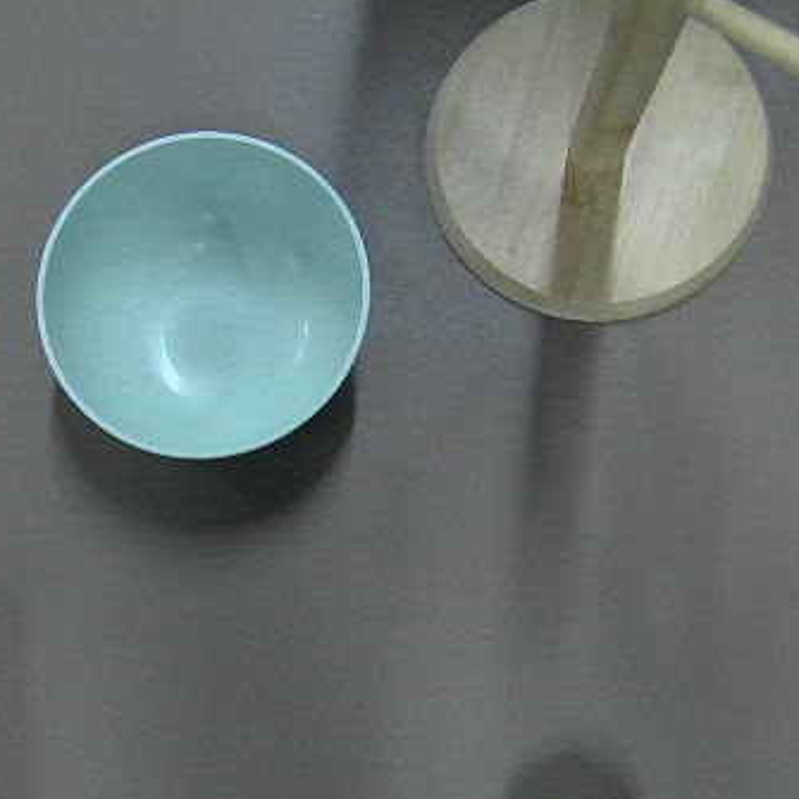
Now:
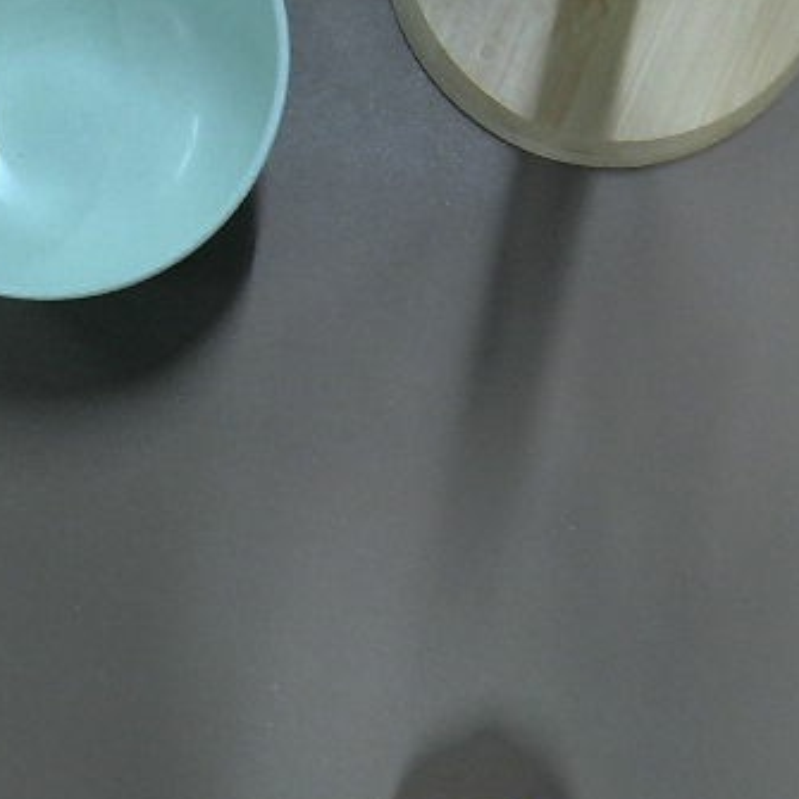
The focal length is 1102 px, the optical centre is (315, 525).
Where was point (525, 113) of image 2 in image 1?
[544, 290]
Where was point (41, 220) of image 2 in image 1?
[202, 402]
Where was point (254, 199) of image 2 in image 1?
[353, 373]
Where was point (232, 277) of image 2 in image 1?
[340, 429]
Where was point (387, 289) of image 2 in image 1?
[455, 426]
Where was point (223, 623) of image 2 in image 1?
[355, 685]
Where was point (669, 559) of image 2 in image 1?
[695, 608]
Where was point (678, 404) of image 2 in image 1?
[687, 489]
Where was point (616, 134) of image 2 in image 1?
[614, 297]
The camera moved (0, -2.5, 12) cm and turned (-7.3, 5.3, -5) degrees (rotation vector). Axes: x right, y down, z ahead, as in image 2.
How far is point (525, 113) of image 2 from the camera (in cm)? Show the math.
In image 1: (544, 290)
Lens distortion: small
Without the rotation = (544, 290) rotated by (7.3, -5.3, 5) degrees = (472, 161)
Shift in x = 472 - 525 = -53 px
Pixels from centre = 472 - 315 = 157 px
Depth = (focal length * move right - pixels from centre * move ahead) / shift = (1102 * 0 - 157 * 12) / (-53) = (0 - 1884) / (-53) = -1884 / (-53) = 35.5 cm
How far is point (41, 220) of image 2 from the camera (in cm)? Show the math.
In image 1: (202, 402)
Lens distortion: small
Without the rotation = (202, 402) rotated by (7.3, -5.3, 5) degrees = (112, 240)
Shift in x = 112 - 41 = 71 px
Pixels from centre = 112 - 315 = -203 px
Depth = (focal length * move right - pixels from centre * move ahead) / shift = (1102 * 0 - (-203) * 12) / 71 = (0 - (-2436)) / 71 = 2436 / 71 = 34.3 cm
